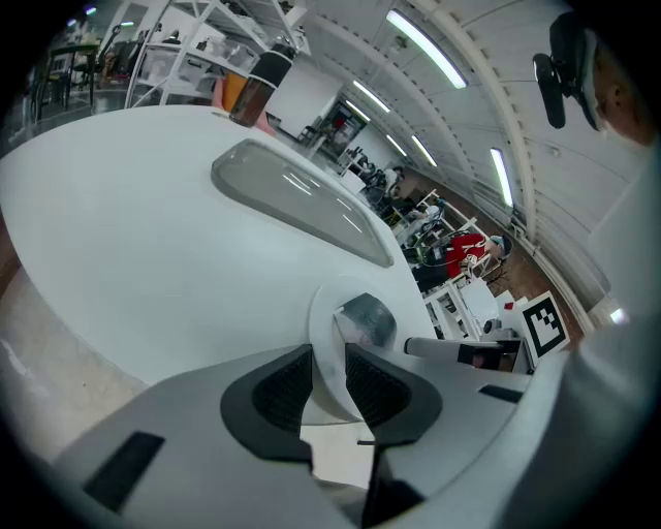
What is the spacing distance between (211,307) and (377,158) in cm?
658.5

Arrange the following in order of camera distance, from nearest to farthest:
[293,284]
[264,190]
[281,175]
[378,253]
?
1. [293,284]
2. [264,190]
3. [281,175]
4. [378,253]

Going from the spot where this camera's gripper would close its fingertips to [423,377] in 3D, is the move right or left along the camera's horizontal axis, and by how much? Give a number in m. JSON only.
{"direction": "right", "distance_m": 0.034}

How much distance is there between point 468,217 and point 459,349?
4892 mm

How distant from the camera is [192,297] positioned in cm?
8.3

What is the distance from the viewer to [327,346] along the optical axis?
0.398ft

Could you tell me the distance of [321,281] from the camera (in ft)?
0.559

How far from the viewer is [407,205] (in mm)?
4014

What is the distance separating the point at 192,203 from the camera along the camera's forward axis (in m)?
0.117

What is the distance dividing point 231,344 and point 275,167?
0.982 feet

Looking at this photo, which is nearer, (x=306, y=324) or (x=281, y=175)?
(x=306, y=324)

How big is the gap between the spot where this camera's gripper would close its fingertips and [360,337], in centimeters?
3.1

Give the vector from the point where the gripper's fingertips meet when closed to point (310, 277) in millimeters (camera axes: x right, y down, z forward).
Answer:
(-28, -40, 54)

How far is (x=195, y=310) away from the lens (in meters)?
0.080

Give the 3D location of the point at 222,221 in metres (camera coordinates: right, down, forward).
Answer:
(-0.102, -0.041, 0.130)

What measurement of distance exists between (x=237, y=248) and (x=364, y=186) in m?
2.847

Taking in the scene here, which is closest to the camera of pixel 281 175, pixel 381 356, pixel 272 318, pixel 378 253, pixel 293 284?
pixel 381 356

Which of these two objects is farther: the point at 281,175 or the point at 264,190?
the point at 281,175

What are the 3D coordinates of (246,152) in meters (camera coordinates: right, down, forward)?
(-0.151, -0.205, 0.229)

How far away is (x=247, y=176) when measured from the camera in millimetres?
188

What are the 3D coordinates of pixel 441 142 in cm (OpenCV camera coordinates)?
(291.6, -318.9, 290.3)

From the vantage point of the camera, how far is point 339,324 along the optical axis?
12.9 cm

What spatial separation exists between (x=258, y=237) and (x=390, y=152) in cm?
669.7

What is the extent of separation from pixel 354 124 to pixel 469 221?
4.890m

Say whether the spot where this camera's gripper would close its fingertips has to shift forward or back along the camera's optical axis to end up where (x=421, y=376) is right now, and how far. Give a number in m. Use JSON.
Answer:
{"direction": "back", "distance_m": 0.054}

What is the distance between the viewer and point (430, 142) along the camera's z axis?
333.7 cm
